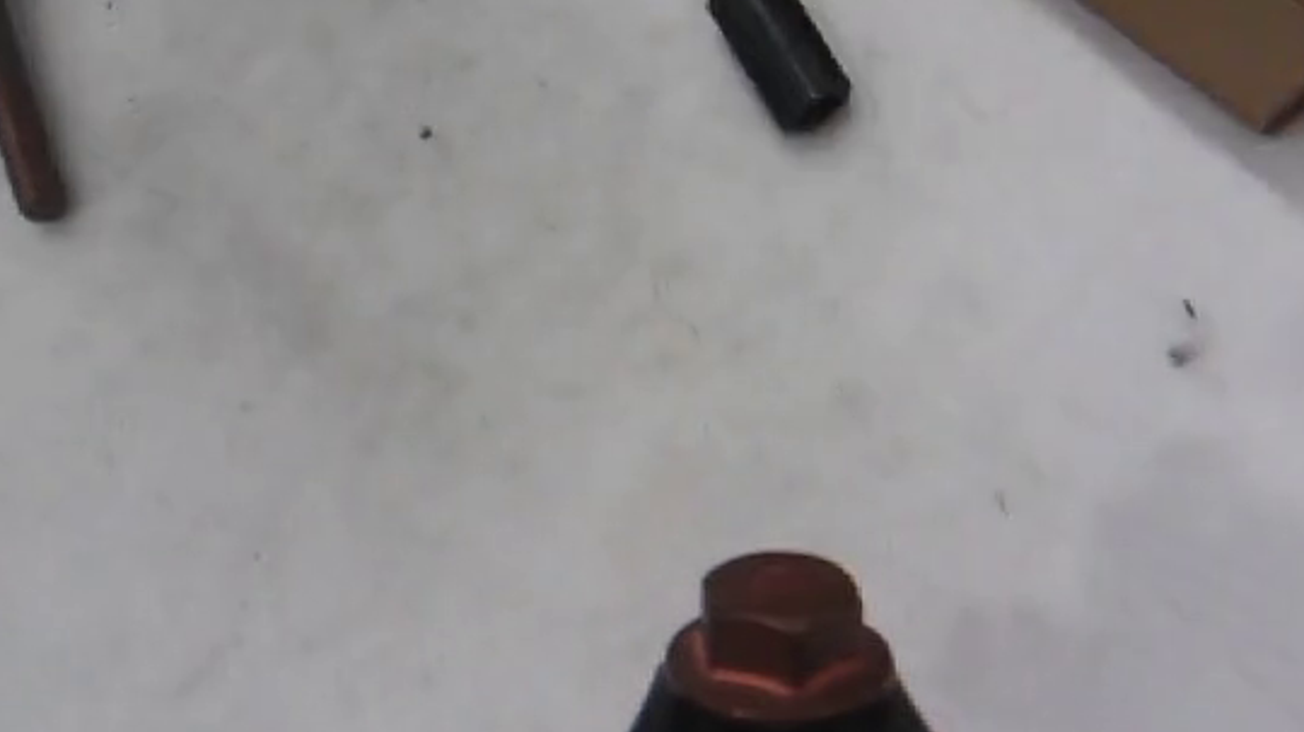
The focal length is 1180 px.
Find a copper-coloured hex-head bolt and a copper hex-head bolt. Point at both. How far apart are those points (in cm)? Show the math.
Copper-coloured hex-head bolt: pixel (778, 651), depth ≈ 9.5 cm
Copper hex-head bolt: pixel (37, 187), depth ≈ 25.2 cm
Gap in the image plane ≈ 16.8 cm
Depth gap = 25.2 - 9.5 = 15.7 cm
Distance = sqrt(gap in the image plane^2 + depth gap^2) = sqrt(16.8^2 + 15.7^2) = 23.0 cm
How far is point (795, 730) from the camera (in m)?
0.094
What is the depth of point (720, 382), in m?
0.254
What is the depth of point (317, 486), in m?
0.254
